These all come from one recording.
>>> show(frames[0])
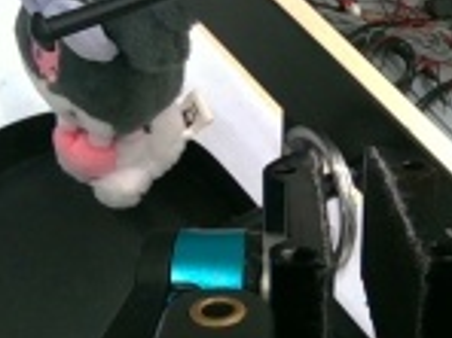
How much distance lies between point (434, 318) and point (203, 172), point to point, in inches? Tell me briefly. Roughly 9.9 inches in a straight line.
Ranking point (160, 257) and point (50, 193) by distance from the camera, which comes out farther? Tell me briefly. point (50, 193)
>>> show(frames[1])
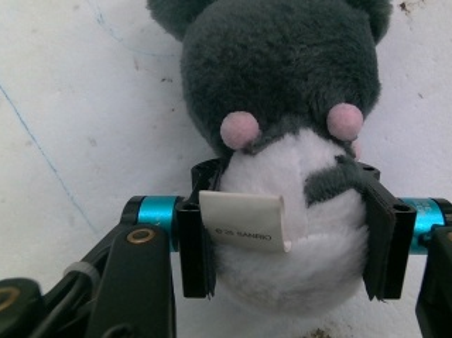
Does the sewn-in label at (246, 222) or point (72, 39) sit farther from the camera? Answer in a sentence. Point (72, 39) is more distant.
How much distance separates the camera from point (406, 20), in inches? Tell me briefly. 5.3 inches.
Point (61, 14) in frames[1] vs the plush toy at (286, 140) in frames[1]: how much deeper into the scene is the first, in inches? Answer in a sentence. Point (61, 14) in frames[1] is farther by 3.3 inches.
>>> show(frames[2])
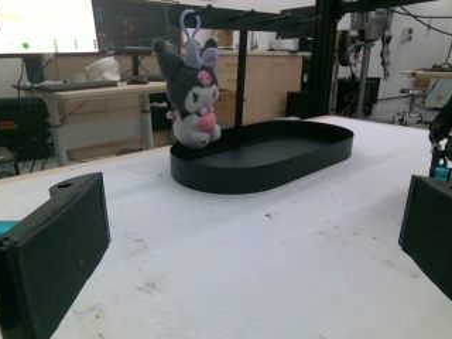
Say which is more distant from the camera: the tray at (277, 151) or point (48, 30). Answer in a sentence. The farther one is point (48, 30).
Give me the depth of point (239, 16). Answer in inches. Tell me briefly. About 15.5 inches from the camera.
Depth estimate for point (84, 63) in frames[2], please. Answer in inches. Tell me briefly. Around 70.9 inches.
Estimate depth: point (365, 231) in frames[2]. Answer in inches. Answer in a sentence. I'd estimate 10.2 inches.
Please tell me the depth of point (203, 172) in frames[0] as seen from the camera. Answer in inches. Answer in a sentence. That's 12.7 inches.
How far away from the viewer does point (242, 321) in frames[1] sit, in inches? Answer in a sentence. It's 4.7 inches away.
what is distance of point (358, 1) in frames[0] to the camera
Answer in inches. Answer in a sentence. That's 55.1 inches.
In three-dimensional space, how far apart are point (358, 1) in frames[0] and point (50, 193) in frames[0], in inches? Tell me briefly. Just about 46.6 inches.
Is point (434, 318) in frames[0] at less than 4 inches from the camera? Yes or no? Yes.
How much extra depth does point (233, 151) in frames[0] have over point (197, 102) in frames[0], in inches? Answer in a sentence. Point (233, 151) in frames[0] sits 2.3 inches further back.
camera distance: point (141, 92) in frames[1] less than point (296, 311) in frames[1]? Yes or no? No.
